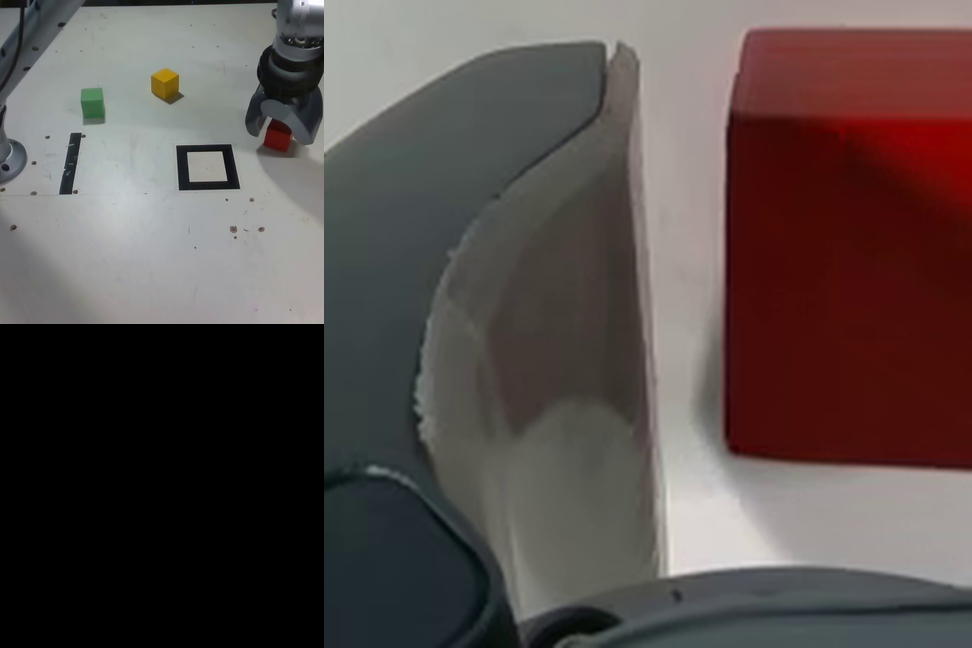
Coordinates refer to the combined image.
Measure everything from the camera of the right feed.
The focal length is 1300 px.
Input: How far is point <694, 523> to the red cube seen at <930, 251>?
A. 80 millimeters B. 32 millimeters C. 50 millimeters D. 20 millimeters
Output: A.
Input: Compare the depth of point <970, 612> and the red cube seen at <930, 251>; which is closer to the camera?
A. the red cube seen at <930, 251> B. point <970, 612>
Output: B.
Input: In this image, which is closer: point <694, 523> or point <498, 8>?
A. point <694, 523> B. point <498, 8>
Output: B.
Input: how far away is point <800, 529> from point <970, 612>
A. 62 millimeters B. 135 millimeters C. 92 millimeters
Output: B.
Input: Looking from the camera, how much further away is point <800, 529> than point <395, 453>?
A. 530 millimeters B. 121 millimeters C. 58 millimeters D. 253 millimeters
Output: B.
